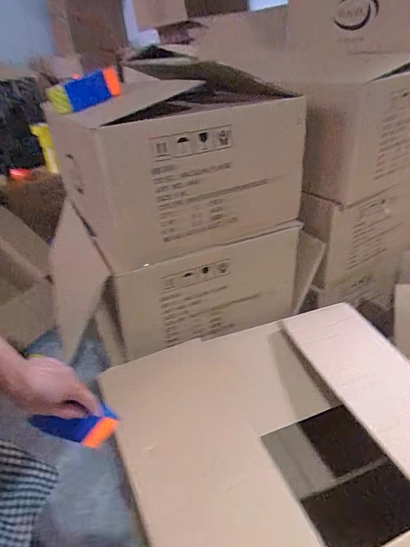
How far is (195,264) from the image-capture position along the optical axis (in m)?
0.827

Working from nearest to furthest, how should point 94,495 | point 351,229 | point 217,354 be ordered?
point 217,354 → point 351,229 → point 94,495

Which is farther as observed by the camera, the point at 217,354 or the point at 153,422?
the point at 217,354

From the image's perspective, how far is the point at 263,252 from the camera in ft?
2.978

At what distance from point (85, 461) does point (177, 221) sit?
97.9cm

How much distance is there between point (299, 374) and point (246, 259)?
28.9cm

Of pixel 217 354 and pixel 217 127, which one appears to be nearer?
pixel 217 127

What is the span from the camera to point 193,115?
697 mm

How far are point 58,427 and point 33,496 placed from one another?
182 mm

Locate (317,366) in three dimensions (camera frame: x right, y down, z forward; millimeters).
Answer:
(254, 210, 839)

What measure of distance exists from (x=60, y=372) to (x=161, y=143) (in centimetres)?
42.6

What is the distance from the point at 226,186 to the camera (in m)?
0.793

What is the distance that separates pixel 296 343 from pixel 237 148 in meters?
0.462

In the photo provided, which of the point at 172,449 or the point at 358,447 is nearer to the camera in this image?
the point at 172,449

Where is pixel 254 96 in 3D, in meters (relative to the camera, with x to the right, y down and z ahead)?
(0.115, -0.412, 0.861)

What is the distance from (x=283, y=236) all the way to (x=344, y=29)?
92.9 cm

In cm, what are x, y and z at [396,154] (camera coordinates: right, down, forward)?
(51.0, -31.8, 98.8)

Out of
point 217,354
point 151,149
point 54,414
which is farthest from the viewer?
point 217,354

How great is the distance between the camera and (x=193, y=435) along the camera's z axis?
729mm

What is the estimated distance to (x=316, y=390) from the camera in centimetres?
81.0

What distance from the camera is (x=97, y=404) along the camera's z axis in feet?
1.850

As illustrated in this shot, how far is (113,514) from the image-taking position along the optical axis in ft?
3.965

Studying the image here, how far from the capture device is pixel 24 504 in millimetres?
591
